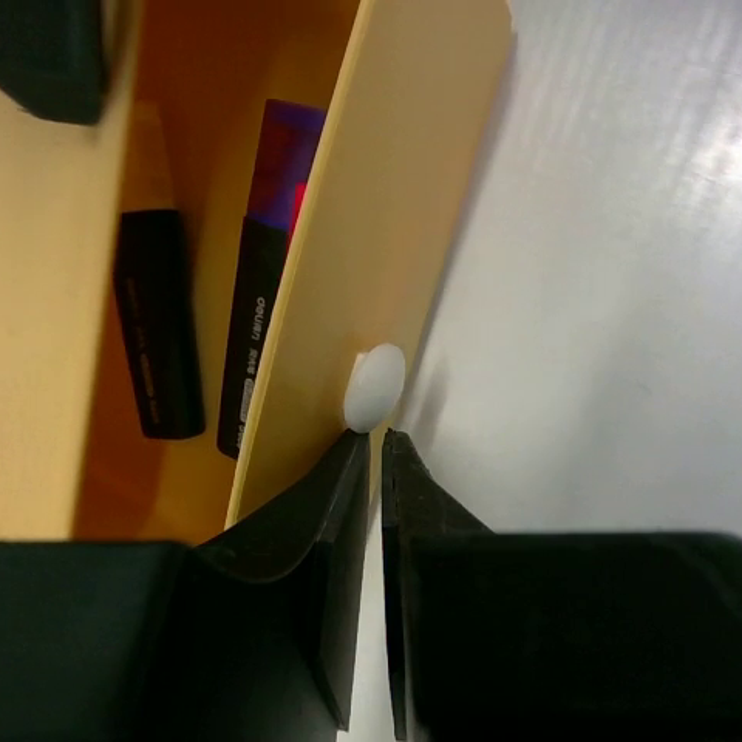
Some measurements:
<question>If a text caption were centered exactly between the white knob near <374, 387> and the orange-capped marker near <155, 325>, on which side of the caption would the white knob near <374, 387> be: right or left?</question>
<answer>right</answer>
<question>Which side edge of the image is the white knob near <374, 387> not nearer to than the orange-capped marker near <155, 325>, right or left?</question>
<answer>left</answer>
